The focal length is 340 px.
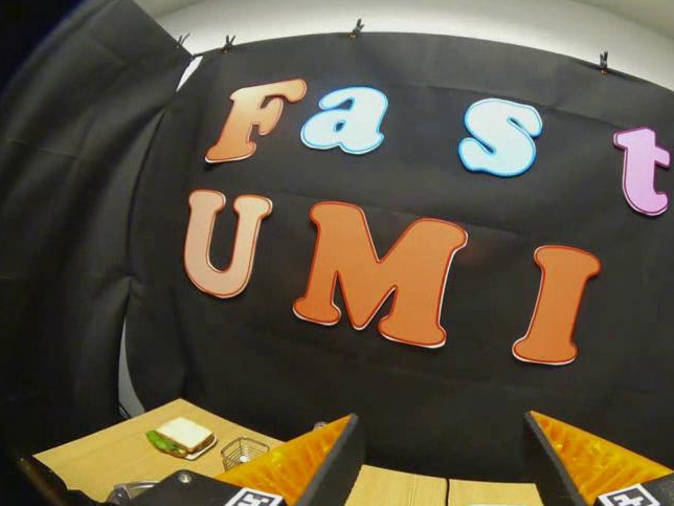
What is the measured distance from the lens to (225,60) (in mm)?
1026

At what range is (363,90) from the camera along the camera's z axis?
79.4cm

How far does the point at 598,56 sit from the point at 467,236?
83.0cm

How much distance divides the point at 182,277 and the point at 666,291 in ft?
4.182

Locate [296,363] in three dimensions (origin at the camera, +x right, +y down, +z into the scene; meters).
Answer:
(-0.111, 0.297, 0.783)

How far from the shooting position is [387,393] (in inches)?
27.77

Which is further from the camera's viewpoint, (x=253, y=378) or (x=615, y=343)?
(x=253, y=378)

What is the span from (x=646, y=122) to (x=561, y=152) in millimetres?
316

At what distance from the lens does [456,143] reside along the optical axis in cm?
68.7

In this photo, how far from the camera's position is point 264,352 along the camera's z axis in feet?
2.661

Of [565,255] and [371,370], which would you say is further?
[371,370]

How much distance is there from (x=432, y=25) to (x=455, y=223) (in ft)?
2.577

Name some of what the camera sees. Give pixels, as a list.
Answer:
- wire basket (244, 452)
- sandwich (180, 436)

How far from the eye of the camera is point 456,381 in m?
0.653

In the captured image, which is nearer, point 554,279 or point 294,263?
point 554,279

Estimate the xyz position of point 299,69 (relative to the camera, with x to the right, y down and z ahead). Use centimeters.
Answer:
(-16.0, -62.4, 89.0)

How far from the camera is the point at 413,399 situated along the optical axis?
0.683m

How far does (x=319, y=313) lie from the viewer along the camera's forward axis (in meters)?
0.763
